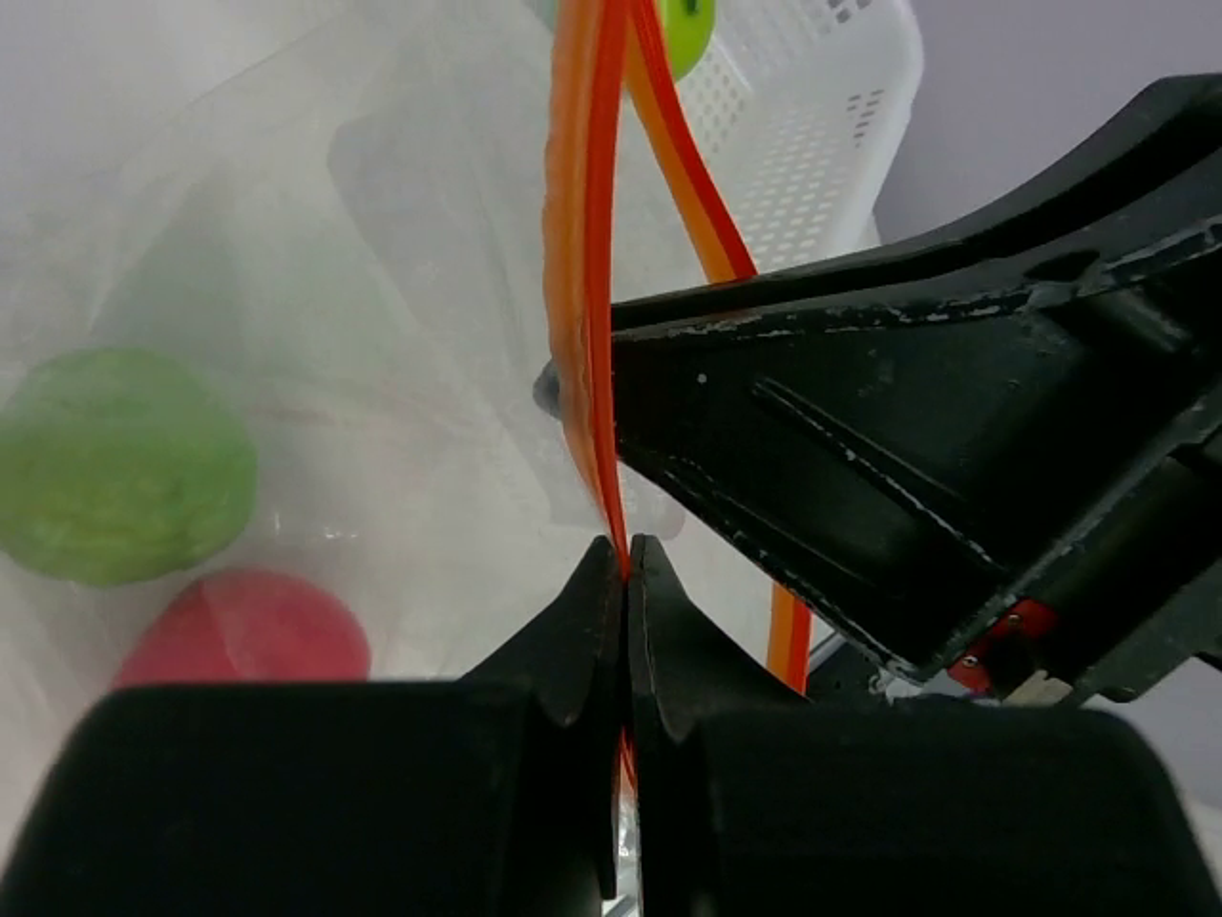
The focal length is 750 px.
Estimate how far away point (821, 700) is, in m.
0.504
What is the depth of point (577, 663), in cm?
8.5
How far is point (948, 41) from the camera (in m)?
0.567
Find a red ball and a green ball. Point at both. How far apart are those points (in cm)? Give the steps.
Red ball: pixel (243, 625), depth ≈ 29.5 cm
Green ball: pixel (125, 459), depth ≈ 27.1 cm
Difference in the image plane ≈ 7.3 cm
Depth difference = 29.5 − 27.1 = 2.4 cm
Straight-line distance = √(difference in the image plane² + depth difference²) = √(7.3² + 2.4²) = 7.7 cm
